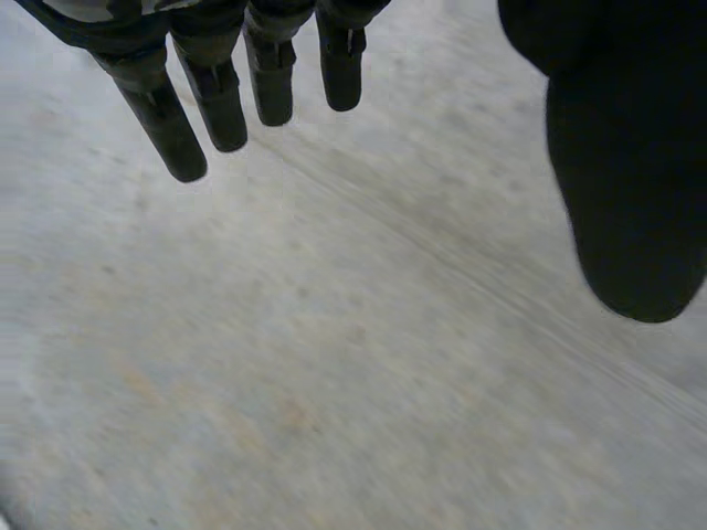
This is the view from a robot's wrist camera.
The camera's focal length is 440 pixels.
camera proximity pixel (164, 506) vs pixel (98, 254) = pixel (164, 506)
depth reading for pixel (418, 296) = 49.3 centimeters
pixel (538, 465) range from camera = 42.4 centimeters
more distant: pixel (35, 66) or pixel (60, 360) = pixel (35, 66)
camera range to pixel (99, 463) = 52.4 centimeters
